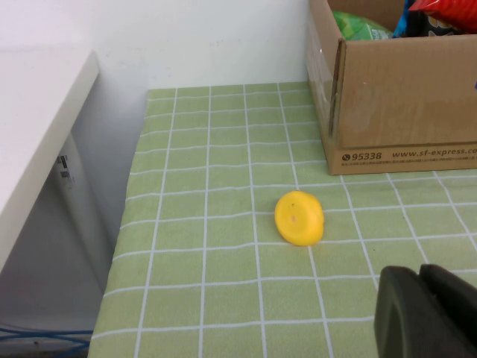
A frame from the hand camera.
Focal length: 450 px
(1) Do you know how wide the yellow duck at pixel (299, 217) is?
Options: 6.7cm | 4.2cm
Solution: 4.2cm
(2) the yellow duck at pixel (299, 217) vs the white shelf at pixel (37, 112), which is further away
Options: the yellow duck | the white shelf
Solution: the white shelf
